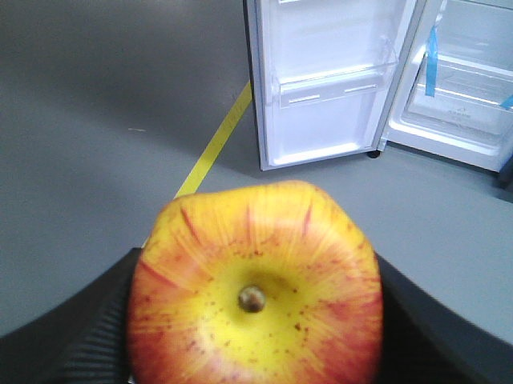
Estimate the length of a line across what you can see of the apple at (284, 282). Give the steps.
Real size ≈ 6.0 cm
Edges: (133, 282), (380, 282)
Apparent size = 380 − 133 = 247 px
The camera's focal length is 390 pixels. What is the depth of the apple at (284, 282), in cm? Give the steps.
Distance = focal length × real size / apparent size = 390 × 6.0 / 247 = 9.5 cm
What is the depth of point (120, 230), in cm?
125.5
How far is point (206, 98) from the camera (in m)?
1.538
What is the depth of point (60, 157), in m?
1.431
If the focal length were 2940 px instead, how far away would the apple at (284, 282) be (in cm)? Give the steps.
Distance = focal length × real size / apparent size = 2940 × 6.0 / 247 = 71.4 cm
